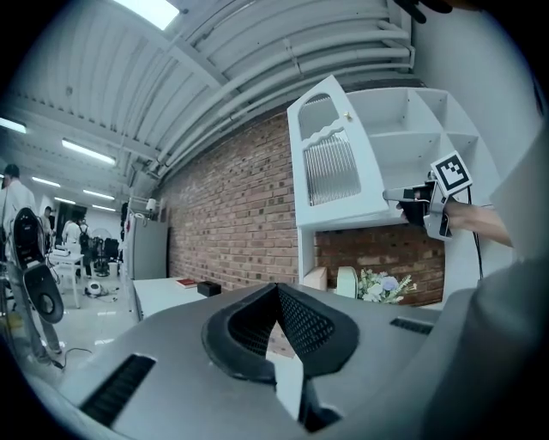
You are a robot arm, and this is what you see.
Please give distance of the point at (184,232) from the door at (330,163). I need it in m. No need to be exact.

Roughly 1.75 m.

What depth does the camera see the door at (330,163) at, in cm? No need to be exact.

Its depth is about 45 cm.

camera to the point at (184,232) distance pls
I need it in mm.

Around 1463 mm.

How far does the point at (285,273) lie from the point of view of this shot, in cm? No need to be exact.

Roughly 79 cm.

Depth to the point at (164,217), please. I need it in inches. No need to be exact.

The camera is 77 in from the point at (164,217).

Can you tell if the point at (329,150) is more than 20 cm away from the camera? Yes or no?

Yes.

